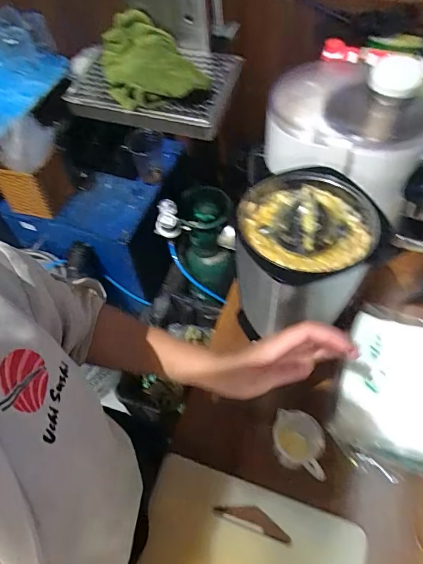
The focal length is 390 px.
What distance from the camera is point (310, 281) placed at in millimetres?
404

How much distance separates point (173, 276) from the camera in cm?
117.1

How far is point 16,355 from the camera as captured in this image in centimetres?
24.1

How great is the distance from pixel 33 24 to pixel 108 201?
46.5 centimetres

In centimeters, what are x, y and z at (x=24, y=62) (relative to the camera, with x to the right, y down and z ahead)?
(-47.5, -56.0, 97.7)

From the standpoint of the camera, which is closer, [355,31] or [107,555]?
[107,555]

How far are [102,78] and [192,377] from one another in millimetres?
465

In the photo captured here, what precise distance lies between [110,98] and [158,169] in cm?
53.3

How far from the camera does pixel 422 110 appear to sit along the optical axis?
1.612 feet

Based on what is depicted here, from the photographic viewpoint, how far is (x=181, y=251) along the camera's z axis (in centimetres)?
114.8

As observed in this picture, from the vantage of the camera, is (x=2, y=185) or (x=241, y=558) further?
(x=2, y=185)

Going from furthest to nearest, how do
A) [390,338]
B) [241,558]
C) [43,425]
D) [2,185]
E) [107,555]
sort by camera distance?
[2,185] → [390,338] → [241,558] → [107,555] → [43,425]

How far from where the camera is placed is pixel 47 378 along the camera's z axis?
25.8 cm

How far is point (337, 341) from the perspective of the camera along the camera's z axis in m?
0.370

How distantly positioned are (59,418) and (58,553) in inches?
3.03

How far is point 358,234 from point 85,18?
741 mm

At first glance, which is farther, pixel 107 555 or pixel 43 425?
pixel 107 555

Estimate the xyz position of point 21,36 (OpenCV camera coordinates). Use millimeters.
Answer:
(-474, -612, 954)

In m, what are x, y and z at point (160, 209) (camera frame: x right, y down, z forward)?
(-0.128, -0.182, 0.978)

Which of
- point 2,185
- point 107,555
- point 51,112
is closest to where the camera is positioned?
point 107,555

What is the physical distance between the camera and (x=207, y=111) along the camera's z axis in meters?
0.559

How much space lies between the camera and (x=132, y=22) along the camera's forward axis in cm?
59.1

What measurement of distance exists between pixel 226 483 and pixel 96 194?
0.812m
